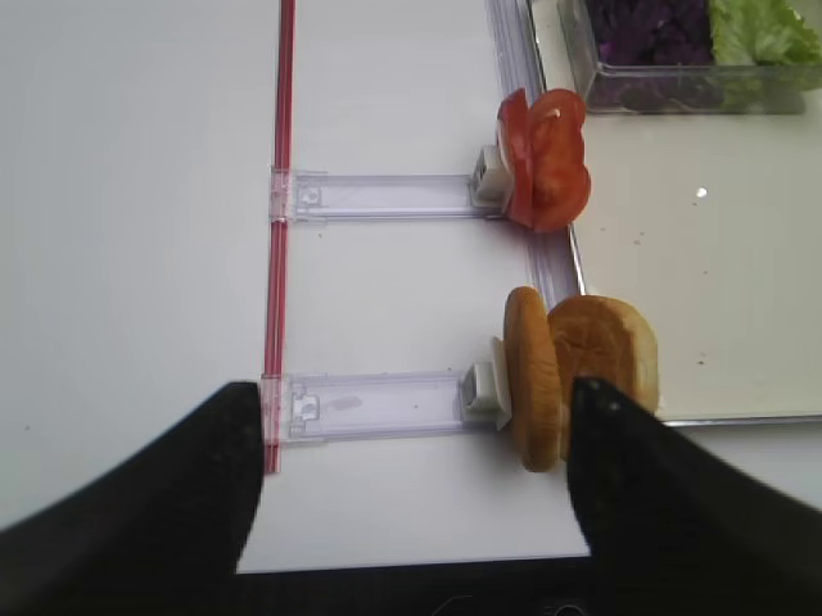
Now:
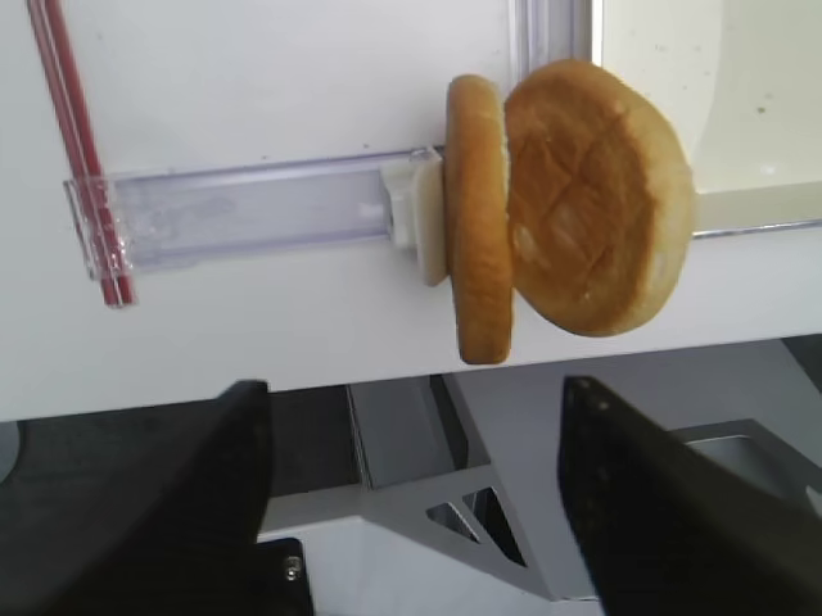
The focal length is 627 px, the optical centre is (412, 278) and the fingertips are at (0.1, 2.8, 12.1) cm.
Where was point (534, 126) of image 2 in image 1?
[556, 334]
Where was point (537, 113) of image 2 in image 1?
[557, 327]
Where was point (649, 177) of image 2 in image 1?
[624, 321]
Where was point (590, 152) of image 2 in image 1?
[590, 328]
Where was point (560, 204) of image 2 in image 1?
[580, 369]
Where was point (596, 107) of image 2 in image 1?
[588, 303]
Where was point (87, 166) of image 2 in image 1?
[275, 369]
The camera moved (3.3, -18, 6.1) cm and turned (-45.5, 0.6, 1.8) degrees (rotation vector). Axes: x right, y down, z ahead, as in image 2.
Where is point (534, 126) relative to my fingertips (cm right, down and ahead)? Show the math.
Same point in image 1: (556, 334)
Lens distortion: small
With the camera's turn undone = (556, 334) rotated by (45.5, -0.6, -1.8) degrees = (585, -262)
Parallax in y = -262 - 126 = -388 px
Pixels from centre = -262 - 278 = -540 px
Depth = (focal length * move down - pixels from centre * move ahead) / parallax = (627 * (-18) - (-540) * 6.1) / (-388) = (-11286 - (-3294)) / (-388) = -7992 / (-388) = 20.6 cm
Right of the camera = (x - centre x) * depth / focal length = (534 - 412) * 20.6 / 627 = 4.0 cm
Down from the camera = (y - centre y) * depth / focal length = (126 - 278) * 20.6 / 627 = -5.0 cm
From the fingertips = (right, down, depth) - fingertips = (4.0, -5.0, 20.6) - (0.1, 2.8, 12.1) = (3.9, -7.8, 8.5) cm
Is that point where the fingertips would close? no
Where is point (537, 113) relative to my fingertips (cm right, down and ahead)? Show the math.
Same point in image 1: (557, 327)
Lens distortion: small
With the camera's turn undone = (557, 327) rotated by (45.5, -0.6, -1.8) degrees = (588, -274)
Parallax in y = -274 - 113 = -387 px
Pixels from centre = -274 - 278 = -552 px
Depth = (focal length * move down - pixels from centre * move ahead) / parallax = (627 * (-18) - (-552) * 6.1) / (-387) = (-11286 - (-3367.2)) / (-387) = -7918.8 / (-387) = 20.5 cm
Right of the camera = (x - centre x) * depth / focal length = (537 - 412) * 20.5 / 627 = 4.1 cm
Down from the camera = (y - centre y) * depth / focal length = (113 - 278) * 20.5 / 627 = -5.4 cm
From the fingertips = (right, down, depth) - fingertips = (4.1, -5.4, 20.5) - (0.1, 2.8, 12.1) = (4.0, -8.2, 8.4) cm
Is that point where the fingertips would close? no
